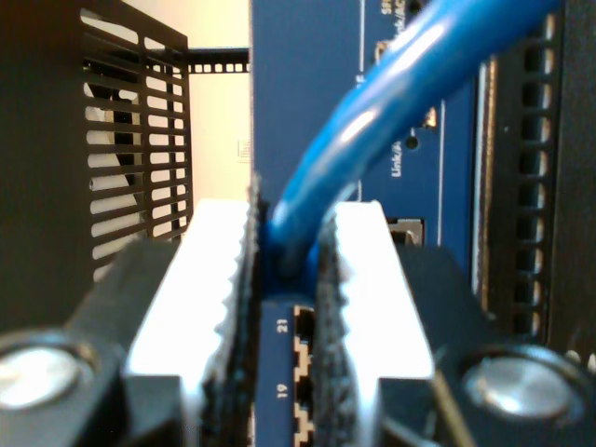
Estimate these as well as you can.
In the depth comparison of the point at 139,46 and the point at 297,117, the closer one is the point at 297,117.
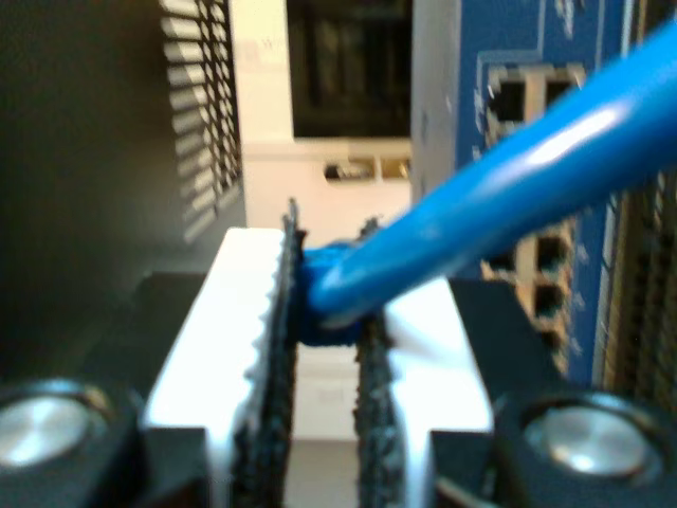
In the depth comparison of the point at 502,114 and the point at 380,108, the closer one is the point at 502,114.
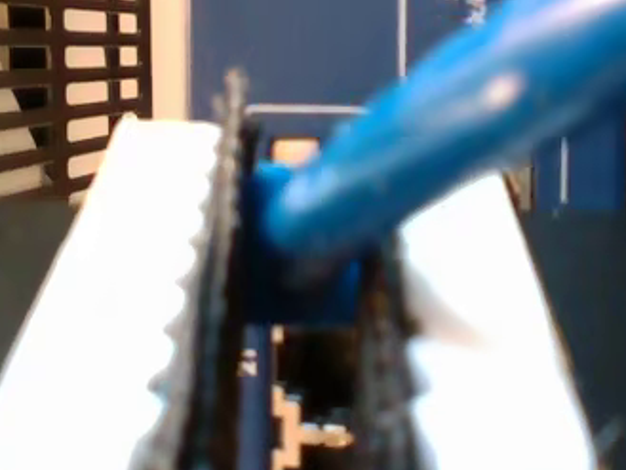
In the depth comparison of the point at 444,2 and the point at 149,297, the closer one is the point at 149,297.
